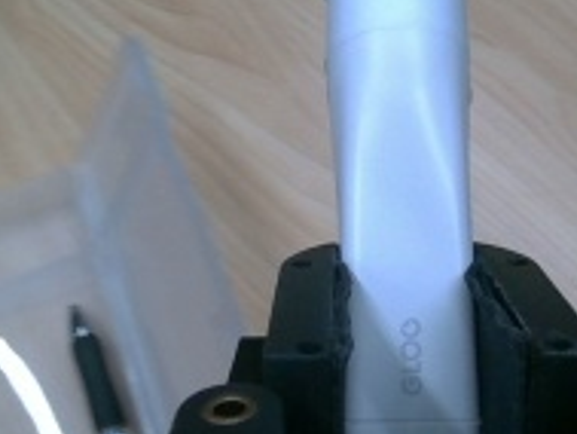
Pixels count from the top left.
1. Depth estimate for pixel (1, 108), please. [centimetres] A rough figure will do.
33
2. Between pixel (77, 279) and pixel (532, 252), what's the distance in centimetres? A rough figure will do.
19
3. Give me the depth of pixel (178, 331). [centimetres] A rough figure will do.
27
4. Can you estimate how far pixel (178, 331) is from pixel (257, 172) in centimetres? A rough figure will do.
8
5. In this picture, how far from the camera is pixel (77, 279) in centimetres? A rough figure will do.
28
